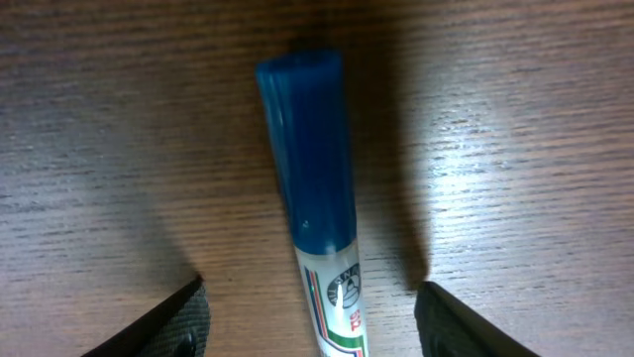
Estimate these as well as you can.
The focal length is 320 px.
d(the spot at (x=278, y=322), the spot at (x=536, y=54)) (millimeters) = 100
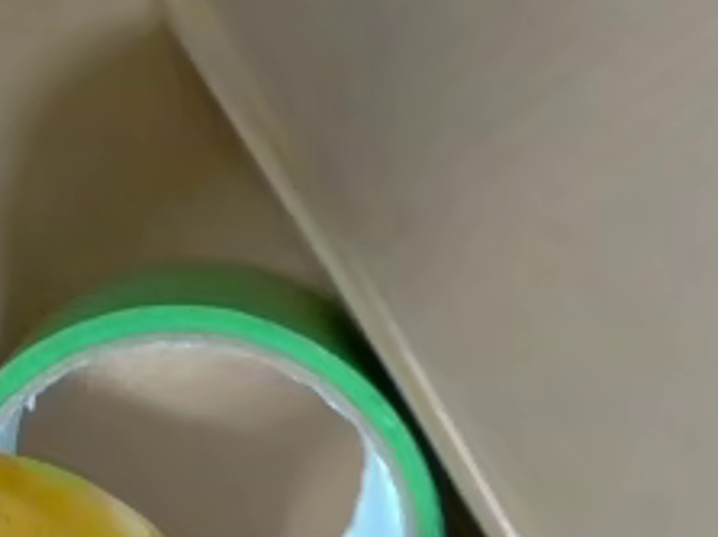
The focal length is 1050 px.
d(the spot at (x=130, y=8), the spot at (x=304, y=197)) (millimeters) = 102
